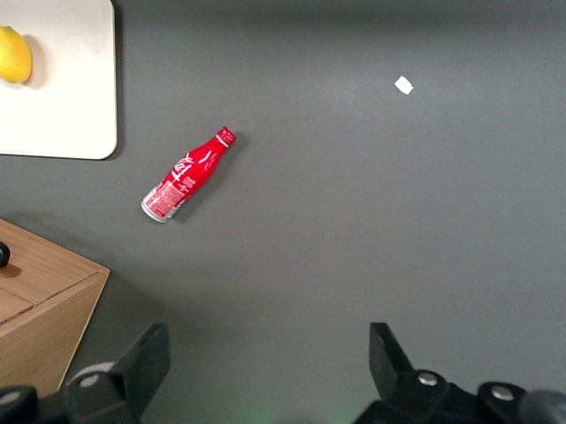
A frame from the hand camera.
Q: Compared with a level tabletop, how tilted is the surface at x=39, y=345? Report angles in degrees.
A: around 90°
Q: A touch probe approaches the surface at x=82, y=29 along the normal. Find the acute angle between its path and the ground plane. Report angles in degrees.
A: around 90°
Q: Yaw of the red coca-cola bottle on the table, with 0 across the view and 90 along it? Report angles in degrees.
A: around 44°
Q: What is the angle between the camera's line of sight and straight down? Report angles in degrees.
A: around 8°
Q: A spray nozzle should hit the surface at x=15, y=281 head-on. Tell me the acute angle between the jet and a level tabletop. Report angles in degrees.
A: around 1°
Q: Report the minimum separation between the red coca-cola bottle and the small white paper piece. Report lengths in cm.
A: around 27.8 cm
